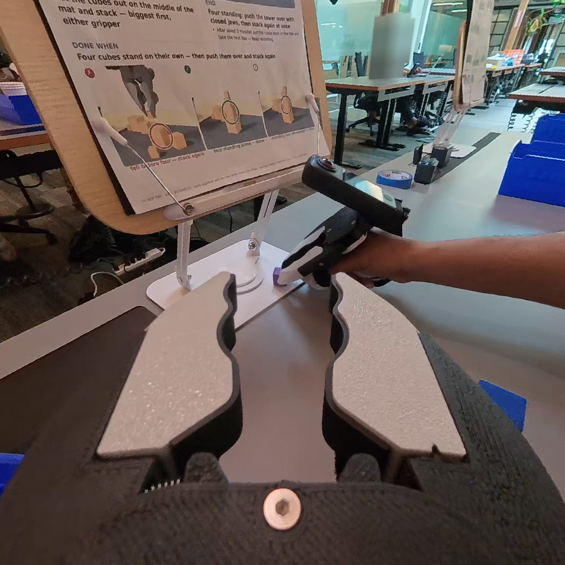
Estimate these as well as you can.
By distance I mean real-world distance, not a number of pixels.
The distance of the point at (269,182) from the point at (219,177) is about six centimetres.
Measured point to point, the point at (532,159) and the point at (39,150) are one hundred seventy centimetres apart.
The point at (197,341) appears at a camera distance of nine centimetres.
